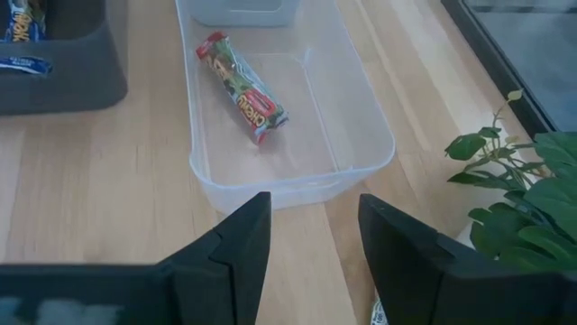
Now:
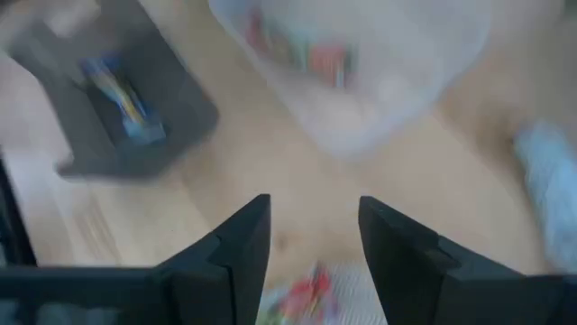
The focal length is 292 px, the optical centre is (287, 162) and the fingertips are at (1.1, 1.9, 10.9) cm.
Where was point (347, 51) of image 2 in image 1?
[277, 110]
